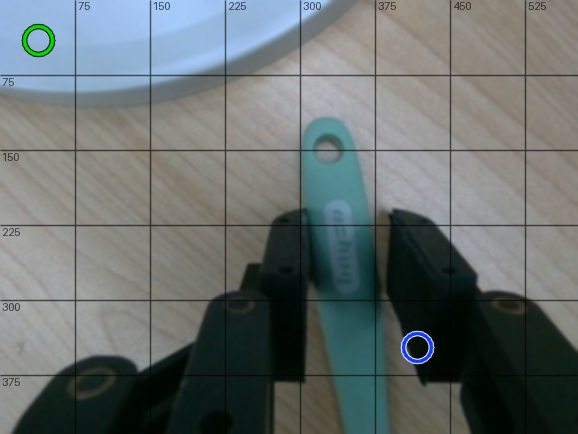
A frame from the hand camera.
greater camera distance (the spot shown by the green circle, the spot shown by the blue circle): the spot shown by the green circle
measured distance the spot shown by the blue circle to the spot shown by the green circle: 11.8 centimetres
